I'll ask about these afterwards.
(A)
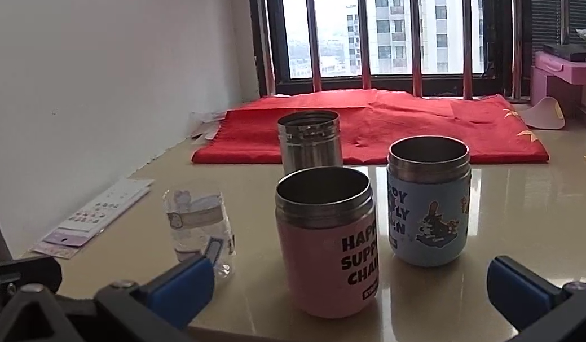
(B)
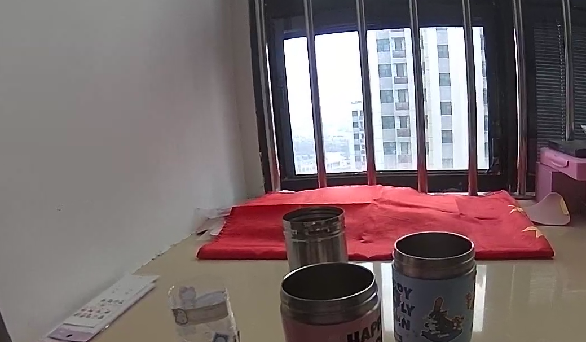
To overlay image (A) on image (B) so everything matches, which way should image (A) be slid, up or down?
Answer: down
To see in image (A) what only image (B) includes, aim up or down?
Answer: up
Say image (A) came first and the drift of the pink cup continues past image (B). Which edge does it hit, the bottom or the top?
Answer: the bottom
